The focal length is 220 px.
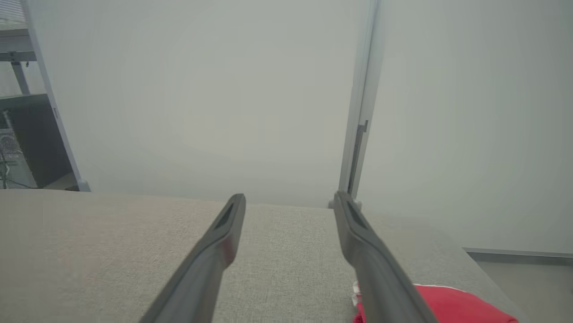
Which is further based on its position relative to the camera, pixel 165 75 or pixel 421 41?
pixel 165 75

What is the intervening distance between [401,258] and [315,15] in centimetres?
59.5

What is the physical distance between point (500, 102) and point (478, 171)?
0.209m

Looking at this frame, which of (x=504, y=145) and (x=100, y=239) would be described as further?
(x=504, y=145)

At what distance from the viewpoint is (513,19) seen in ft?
1.678

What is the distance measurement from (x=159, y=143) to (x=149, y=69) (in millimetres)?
228

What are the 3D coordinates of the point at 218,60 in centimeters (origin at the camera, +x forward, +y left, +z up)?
(62.3, 19.0, 33.8)

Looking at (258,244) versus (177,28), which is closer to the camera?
(258,244)

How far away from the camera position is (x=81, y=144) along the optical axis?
775 mm

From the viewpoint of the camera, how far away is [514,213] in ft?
2.374

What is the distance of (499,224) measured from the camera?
0.747 meters

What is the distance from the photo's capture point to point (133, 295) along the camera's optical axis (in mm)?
238

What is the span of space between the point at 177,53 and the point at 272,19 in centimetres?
28.9

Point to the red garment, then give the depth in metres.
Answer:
(461,305), 0.204 metres

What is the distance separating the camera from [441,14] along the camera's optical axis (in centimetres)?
53.0

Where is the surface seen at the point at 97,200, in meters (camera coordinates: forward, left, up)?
(0.433, 0.375, -0.041)

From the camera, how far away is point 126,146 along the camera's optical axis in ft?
2.492

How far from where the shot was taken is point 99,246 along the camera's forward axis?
0.303m
